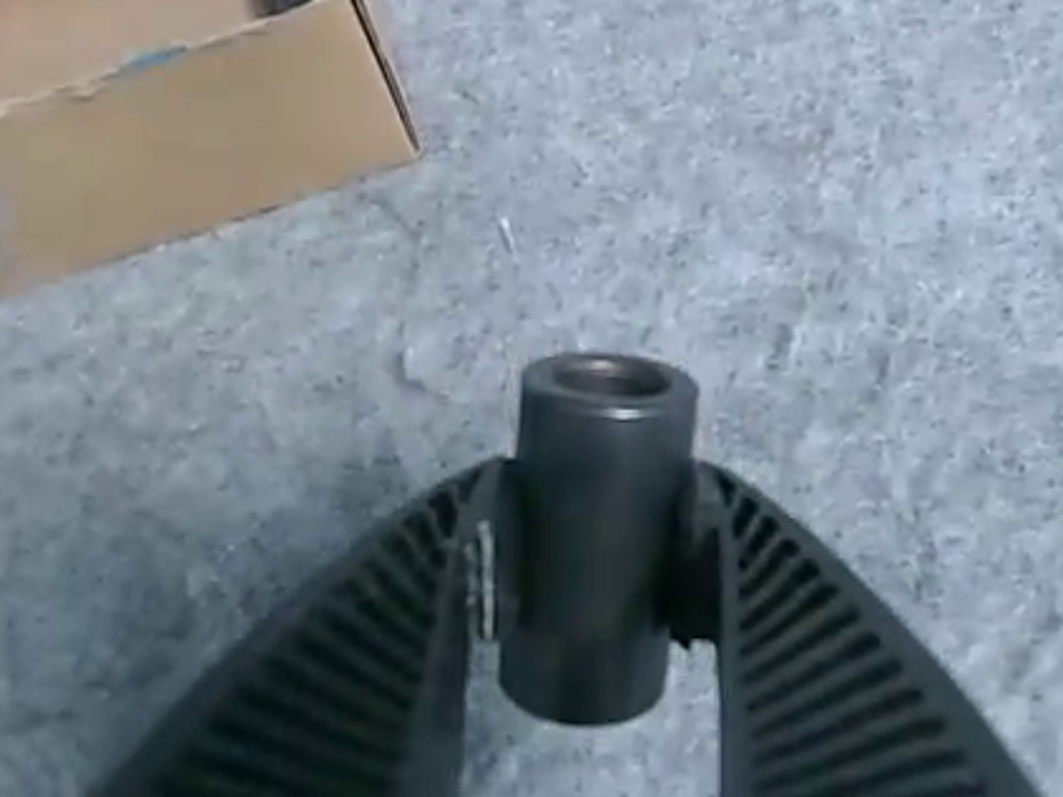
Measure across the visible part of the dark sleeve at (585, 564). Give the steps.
True size ~ 3.9 cm
Edges: (563, 723), (615, 355)
Apparent size = sqrt((615 - 563)**2 + (723 - 355)**2) = 372 px
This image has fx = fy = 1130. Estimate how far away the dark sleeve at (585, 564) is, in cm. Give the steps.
Distance from the camera = focal length * true size / apparent size = 1130 * 3.9 / 372 = 11.8 cm
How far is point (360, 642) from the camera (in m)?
0.091
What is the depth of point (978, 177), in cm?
23.4
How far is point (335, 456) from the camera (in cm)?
21.4
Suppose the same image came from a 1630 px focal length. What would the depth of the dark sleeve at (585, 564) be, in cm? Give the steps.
Distance from the camera = focal length * true size / apparent size = 1630 * 3.9 / 372 = 17.1 cm
